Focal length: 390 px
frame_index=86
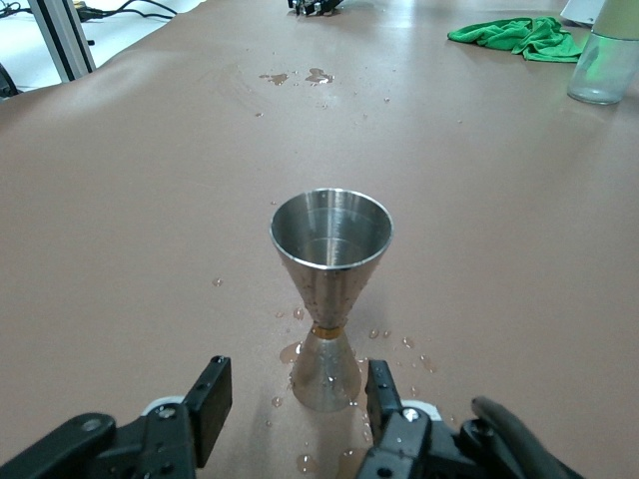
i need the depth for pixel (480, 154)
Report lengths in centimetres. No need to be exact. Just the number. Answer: 43
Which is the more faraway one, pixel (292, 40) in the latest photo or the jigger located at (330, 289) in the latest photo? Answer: pixel (292, 40) in the latest photo
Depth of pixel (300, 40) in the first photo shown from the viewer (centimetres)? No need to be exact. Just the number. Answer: 79
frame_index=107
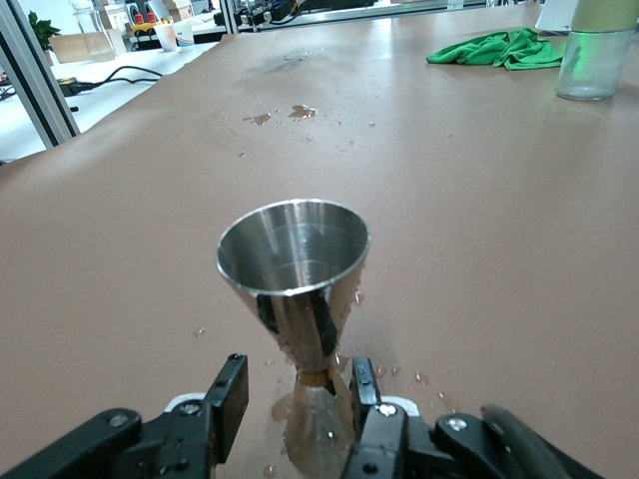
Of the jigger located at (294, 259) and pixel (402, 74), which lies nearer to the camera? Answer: jigger located at (294, 259)
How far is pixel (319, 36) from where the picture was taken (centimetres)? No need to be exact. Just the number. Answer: 128
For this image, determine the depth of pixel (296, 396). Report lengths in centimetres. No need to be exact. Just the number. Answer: 17
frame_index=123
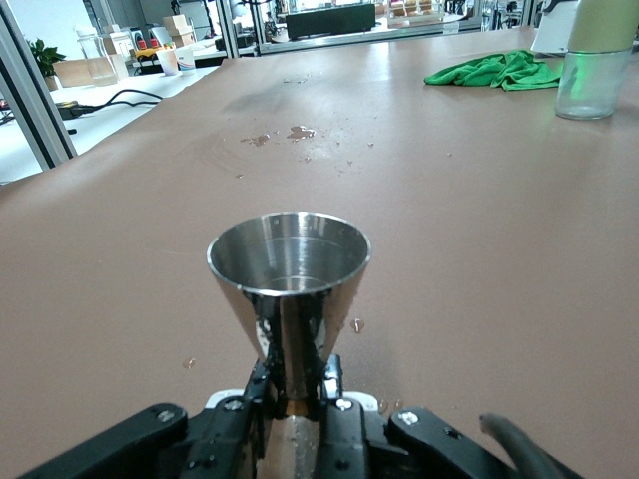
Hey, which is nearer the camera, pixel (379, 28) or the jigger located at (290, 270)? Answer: jigger located at (290, 270)
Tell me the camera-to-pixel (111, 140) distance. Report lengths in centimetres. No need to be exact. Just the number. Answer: 71
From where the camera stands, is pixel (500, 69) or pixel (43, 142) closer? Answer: pixel (43, 142)
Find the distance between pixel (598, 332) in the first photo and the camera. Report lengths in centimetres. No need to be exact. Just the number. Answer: 25
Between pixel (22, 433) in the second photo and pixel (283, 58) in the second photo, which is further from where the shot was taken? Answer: pixel (283, 58) in the second photo
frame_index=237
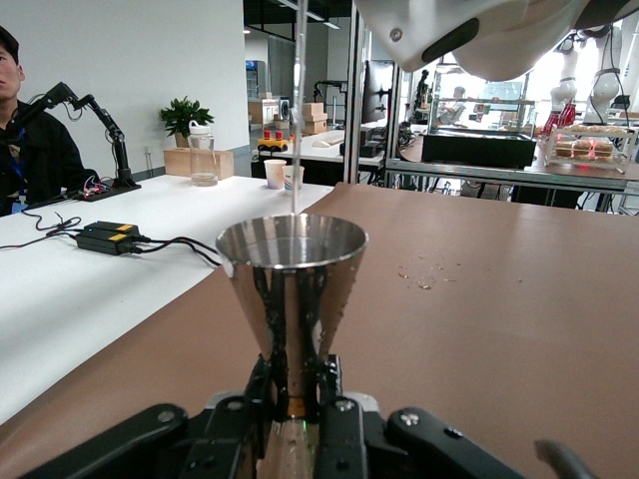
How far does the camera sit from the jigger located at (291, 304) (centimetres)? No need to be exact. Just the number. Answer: 11
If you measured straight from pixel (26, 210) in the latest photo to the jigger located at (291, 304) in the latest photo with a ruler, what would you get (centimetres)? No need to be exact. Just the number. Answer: 120
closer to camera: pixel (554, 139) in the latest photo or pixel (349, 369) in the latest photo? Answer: pixel (349, 369) in the latest photo
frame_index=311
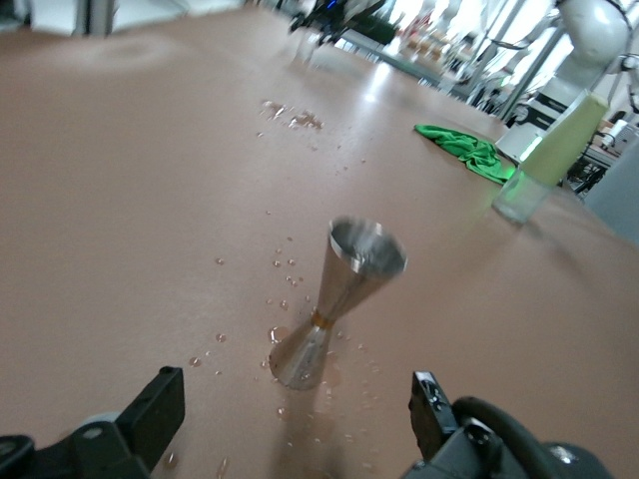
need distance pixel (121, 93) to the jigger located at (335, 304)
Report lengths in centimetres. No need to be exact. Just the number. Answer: 44
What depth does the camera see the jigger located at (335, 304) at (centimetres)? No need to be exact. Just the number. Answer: 24
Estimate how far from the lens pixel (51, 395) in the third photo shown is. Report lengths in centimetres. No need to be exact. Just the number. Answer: 23
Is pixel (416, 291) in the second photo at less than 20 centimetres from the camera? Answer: No.
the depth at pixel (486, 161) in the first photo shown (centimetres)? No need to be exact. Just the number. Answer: 42
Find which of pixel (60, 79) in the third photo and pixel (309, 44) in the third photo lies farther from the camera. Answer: pixel (309, 44) in the third photo
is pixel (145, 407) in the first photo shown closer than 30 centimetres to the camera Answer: Yes.
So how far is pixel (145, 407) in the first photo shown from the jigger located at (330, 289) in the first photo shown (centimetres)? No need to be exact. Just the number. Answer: 14
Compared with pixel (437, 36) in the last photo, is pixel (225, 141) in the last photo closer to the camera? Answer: Yes.
